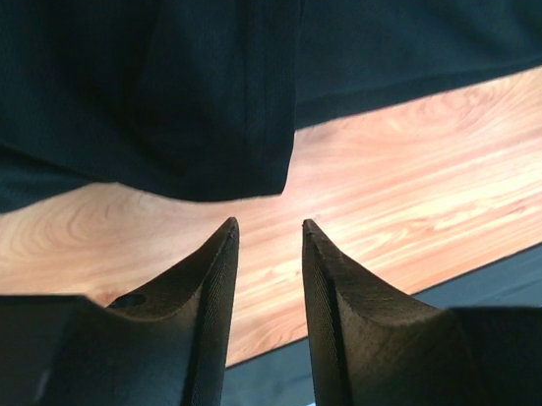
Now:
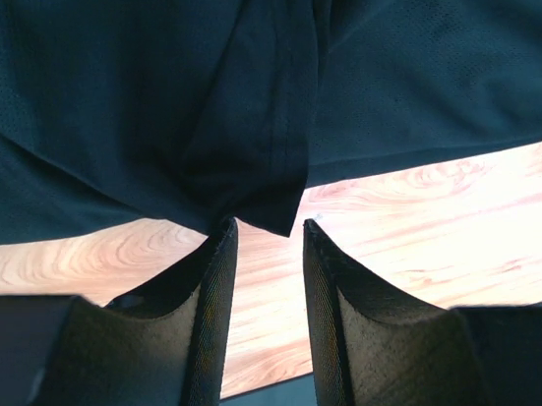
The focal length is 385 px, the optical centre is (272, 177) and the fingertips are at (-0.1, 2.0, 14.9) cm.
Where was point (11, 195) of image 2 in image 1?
out of view
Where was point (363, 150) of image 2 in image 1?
[357, 81]
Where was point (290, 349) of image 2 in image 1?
[285, 314]
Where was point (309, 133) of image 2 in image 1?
[293, 66]
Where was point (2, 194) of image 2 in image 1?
out of view
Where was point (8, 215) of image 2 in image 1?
out of view
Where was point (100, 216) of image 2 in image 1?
[32, 185]
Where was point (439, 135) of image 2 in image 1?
[447, 55]
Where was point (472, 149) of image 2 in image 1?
[484, 74]
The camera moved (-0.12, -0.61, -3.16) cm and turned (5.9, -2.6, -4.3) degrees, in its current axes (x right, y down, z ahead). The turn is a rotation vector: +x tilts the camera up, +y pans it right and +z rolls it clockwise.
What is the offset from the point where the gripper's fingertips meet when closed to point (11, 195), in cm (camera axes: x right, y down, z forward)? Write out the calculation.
Same point in image 1: out of view, so can't triangulate
Depth by eye ≈ 14.1 cm
Right of the camera ≈ -9.7 cm
Down from the camera ≈ 0.6 cm
From the fingertips = (right, down, depth) - fingertips = (-9.7, 0.6, 14.1) - (-0.1, 2.0, 14.9) = (-9.6, -1.4, -0.8) cm
Between the fingers? no
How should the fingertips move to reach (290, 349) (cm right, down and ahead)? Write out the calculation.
Same point in image 1: (285, 314)
Lens distortion: small
Without the rotation = (285, 314) rotated by (-5.9, 2.6, 4.3) degrees = (291, 362)
Shift in y = 362 - 349 = 13 px
Pixels from centre = 362 - 177 = 185 px
Depth = (focal length × move down - pixels from centre × move ahead) / shift = (385 × (-0.61) - 185 × (-3.16)) / 13 = (-234.85 - (-584.6)) / 13 = 349.75 / 13 = 26.9 cm
Right of the camera = (x - centre x) × depth / focal length = (290 - 272) × 26.9 / 385 = 1.3 cm
Down from the camera = (y - centre y) × depth / focal length = (349 - 177) × 26.9 / 385 = 12.0 cm
From the fingertips = (right, down, depth) - fingertips = (1.3, 12.0, 26.9) - (-0.1, 2.0, 14.9) = (1.4, 10.0, 12.0) cm
Between the fingers? no
